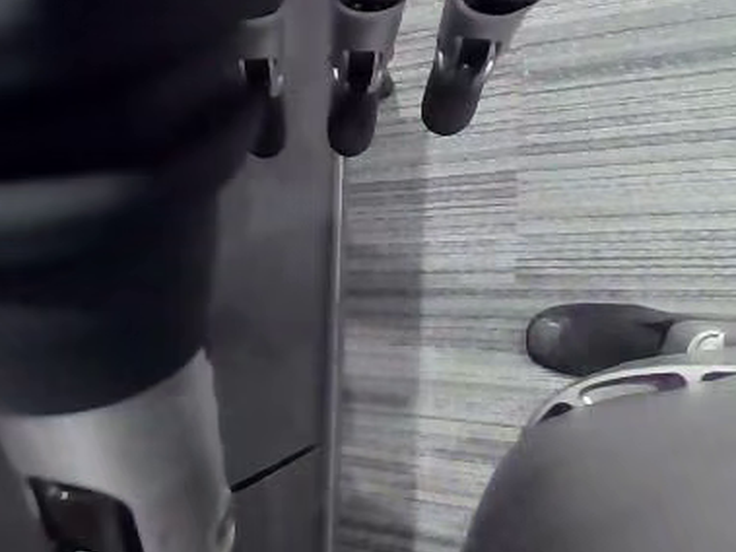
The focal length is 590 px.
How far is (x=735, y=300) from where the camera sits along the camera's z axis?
21.82 inches

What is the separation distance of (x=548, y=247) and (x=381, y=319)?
17.2cm

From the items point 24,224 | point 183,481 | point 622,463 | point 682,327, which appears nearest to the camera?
point 24,224

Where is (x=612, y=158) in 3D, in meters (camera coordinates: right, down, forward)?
(0.216, -0.105, 0.582)

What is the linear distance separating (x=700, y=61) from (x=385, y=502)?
0.496 meters

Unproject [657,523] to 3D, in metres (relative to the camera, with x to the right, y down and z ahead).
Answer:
(0.046, 0.040, 0.103)

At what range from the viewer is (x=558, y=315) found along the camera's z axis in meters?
0.562

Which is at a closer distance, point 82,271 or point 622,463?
point 82,271

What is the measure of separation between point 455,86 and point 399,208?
1.541ft

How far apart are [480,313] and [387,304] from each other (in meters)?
0.092

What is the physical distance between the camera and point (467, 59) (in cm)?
14.8

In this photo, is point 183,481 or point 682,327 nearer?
point 183,481

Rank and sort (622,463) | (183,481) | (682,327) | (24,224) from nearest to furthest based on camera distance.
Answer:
(24,224) → (183,481) → (622,463) → (682,327)

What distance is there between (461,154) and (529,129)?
6.4 cm

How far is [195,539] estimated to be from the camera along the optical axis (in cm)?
6.7

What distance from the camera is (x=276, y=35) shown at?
137 mm

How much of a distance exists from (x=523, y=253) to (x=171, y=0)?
1.871ft

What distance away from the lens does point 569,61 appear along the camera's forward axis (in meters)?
0.597

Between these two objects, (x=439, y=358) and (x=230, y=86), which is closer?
(x=230, y=86)

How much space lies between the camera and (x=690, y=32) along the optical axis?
576mm

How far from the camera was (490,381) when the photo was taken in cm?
59.1

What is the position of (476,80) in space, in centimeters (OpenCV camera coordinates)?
(2.6, -4.9, 15.7)

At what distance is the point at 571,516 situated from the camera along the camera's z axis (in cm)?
11.0
